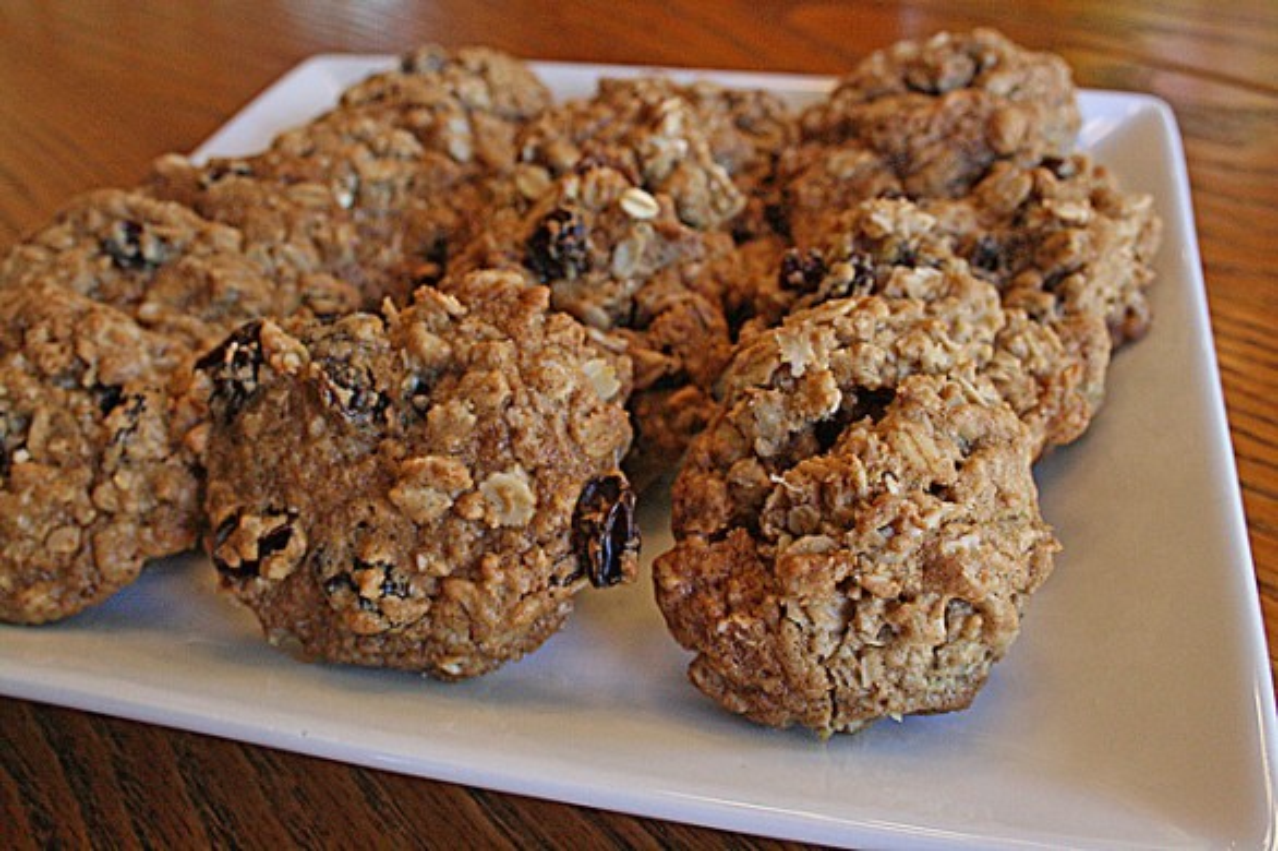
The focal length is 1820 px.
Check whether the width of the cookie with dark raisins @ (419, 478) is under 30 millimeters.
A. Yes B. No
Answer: B
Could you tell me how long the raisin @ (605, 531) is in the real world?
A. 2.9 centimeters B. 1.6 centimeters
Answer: B
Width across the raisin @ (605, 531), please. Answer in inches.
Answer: 0.4 inches
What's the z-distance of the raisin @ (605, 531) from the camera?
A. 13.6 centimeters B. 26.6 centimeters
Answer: B
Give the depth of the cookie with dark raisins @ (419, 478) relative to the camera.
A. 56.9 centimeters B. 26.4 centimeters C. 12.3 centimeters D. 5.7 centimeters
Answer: B
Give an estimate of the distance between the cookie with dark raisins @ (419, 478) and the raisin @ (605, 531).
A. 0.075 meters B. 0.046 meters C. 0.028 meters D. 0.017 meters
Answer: C
